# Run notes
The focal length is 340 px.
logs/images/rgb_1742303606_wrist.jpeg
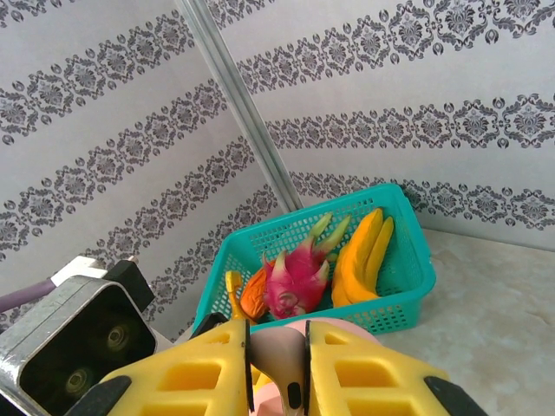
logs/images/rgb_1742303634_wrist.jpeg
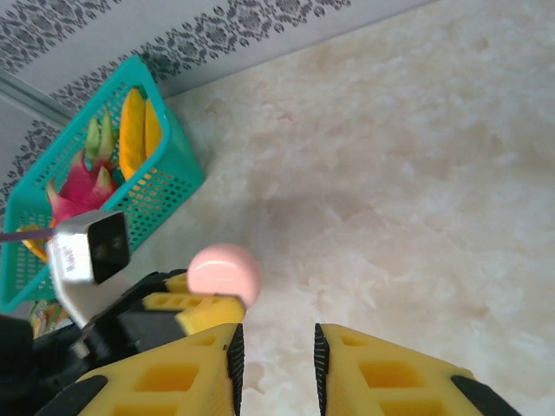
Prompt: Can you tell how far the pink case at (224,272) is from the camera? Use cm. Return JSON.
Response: {"estimate_cm": 21.1}

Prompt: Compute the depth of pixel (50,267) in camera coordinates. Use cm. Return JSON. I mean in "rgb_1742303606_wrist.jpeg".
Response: {"estimate_cm": 56.7}

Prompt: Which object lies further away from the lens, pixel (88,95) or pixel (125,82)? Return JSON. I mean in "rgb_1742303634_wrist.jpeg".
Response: {"estimate": "pixel (88,95)"}

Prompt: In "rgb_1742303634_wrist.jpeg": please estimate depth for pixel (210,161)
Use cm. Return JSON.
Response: {"estimate_cm": 49.7}

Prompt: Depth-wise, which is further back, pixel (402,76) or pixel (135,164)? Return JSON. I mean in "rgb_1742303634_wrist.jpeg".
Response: {"estimate": "pixel (135,164)"}

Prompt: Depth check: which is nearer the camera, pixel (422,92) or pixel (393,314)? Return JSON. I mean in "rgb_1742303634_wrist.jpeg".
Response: {"estimate": "pixel (393,314)"}

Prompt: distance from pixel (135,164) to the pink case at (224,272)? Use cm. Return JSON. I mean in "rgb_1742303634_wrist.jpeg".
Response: {"estimate_cm": 34.5}

